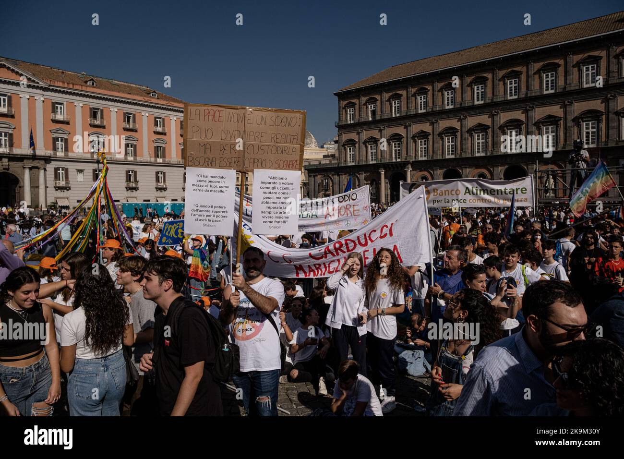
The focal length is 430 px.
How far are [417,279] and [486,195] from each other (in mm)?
7070

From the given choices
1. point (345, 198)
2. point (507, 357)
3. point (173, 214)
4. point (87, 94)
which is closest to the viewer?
point (507, 357)

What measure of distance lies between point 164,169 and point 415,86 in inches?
1277

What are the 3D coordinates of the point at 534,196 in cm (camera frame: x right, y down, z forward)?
(638, -94, 1235)

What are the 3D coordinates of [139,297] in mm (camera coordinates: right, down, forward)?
(-1571, 620, 3934)

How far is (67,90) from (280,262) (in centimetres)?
4707

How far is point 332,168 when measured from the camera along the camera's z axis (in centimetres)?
6088

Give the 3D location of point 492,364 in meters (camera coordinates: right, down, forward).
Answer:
(0.93, 0.70, 2.22)

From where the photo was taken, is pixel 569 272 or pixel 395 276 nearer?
pixel 395 276

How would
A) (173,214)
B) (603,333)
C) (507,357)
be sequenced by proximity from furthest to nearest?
(173,214) → (603,333) → (507,357)

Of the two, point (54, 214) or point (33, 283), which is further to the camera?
point (54, 214)

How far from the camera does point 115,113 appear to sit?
4738cm

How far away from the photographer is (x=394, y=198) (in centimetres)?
5409

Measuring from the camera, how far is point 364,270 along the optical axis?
617 centimetres

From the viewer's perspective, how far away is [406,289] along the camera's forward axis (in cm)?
661

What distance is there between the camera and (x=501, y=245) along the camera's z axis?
6543 millimetres

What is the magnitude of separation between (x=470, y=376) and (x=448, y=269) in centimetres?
345

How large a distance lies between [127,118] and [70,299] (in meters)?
49.8

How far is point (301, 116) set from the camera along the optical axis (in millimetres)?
4203

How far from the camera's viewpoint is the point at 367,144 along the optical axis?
56906mm

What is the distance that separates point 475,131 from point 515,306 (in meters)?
48.4

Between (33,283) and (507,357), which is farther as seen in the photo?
(33,283)

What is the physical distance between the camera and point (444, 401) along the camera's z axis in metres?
3.49
